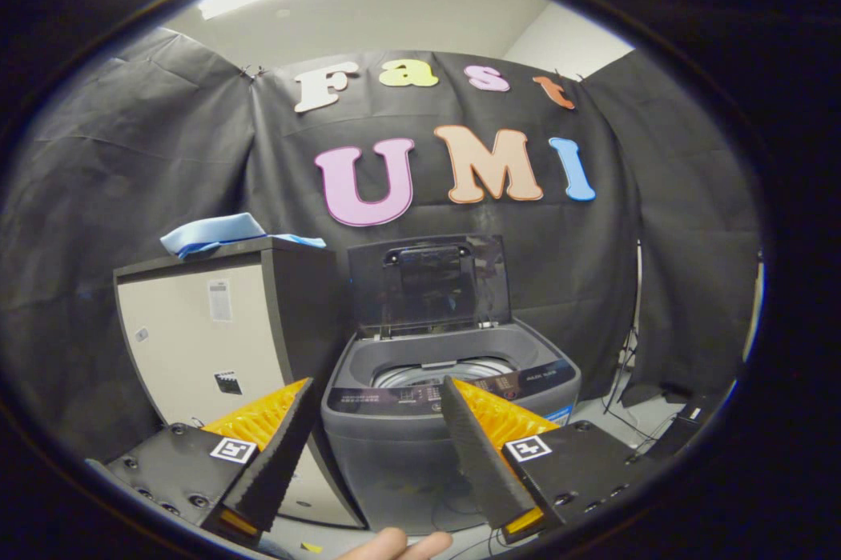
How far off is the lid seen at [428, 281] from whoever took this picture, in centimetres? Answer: Estimated at 54.9 centimetres.
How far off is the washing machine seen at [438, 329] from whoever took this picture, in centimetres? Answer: Estimated at 54.9 centimetres.
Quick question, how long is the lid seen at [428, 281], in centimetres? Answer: Approximately 34.0 centimetres.
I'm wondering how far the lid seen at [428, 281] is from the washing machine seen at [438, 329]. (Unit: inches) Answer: Roughly 4.8 inches in a straight line.
